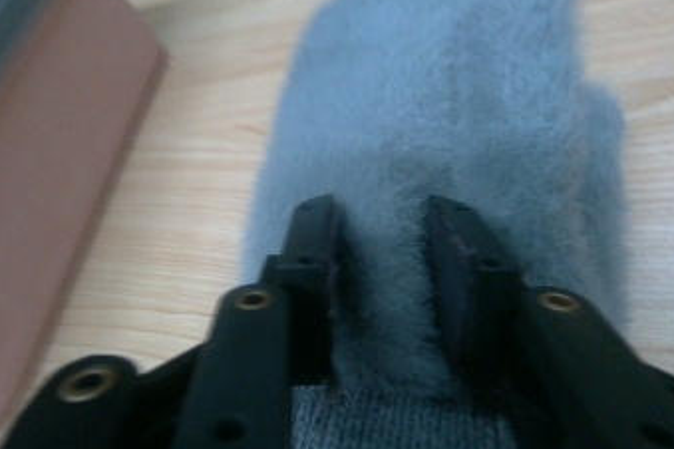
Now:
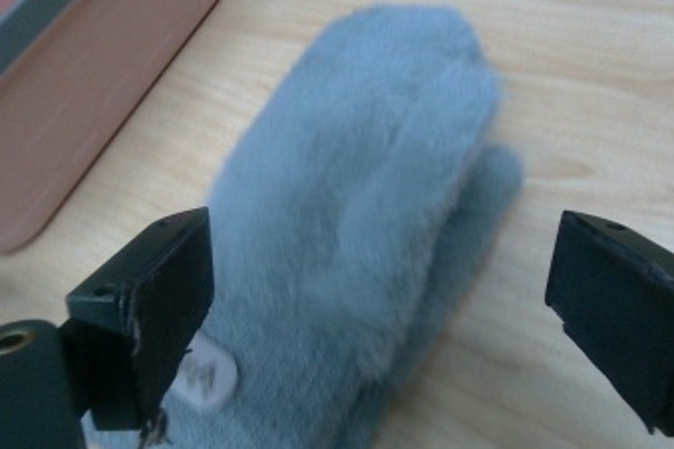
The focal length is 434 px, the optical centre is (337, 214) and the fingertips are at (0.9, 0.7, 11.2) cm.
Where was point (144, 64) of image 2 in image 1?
[98, 150]
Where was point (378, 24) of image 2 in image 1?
out of view
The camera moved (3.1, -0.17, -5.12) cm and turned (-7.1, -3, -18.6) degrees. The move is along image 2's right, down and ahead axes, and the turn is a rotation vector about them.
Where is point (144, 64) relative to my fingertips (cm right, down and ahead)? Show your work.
Match in image 1: (98, 150)
Lens distortion: small
Corrected for the turn = (98, 150) rotated by (7.1, 3, 18.6) degrees = (160, 26)
Parallax in y = 26 − 64 = -38 px
Pixels from centre = 26 − 214 = -188 px
Depth = (focal length × move down − pixels from centre × move ahead) / parallax = (434 × (-0.17) − (-188) × (-5.12)) / (-38) = (-73.78 − 962.56) / (-38) = -1036.34 / (-38) = 27.3 cm
Right of the camera = (x − centre x) × depth / focal length = (144 − 337) × 27.3 / 434 = -12.1 cm
Down from the camera = (y − centre y) × depth / focal length = (64 − 214) × 27.3 / 434 = -9.4 cm
Offset = (right, down, depth) − fingertips = (-12.1, -9.4, 27.3) − (0.9, 0.7, 11.2) = (-13.0, -10.1, 16.1) cm
If I closed now, would that point be between the fingertips? no
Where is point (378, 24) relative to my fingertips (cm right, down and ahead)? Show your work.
Match in image 1: out of view, so can't triangulate
Depth ≈ 19.6 cm
Right of the camera = (x − centre x) × depth / focal length = (378 − 337) × 19.6 / 434 = 1.9 cm
Down from the camera = (y − centre y) × depth / focal length = (24 − 214) × 19.6 / 434 = -8.6 cm
Offset = (right, down, depth) − fingertips = (1.9, -8.6, 19.6) − (0.9, 0.7, 11.2) = (1.0, -9.3, 8.4) cm
If I closed now, would that point be between the fingertips? no
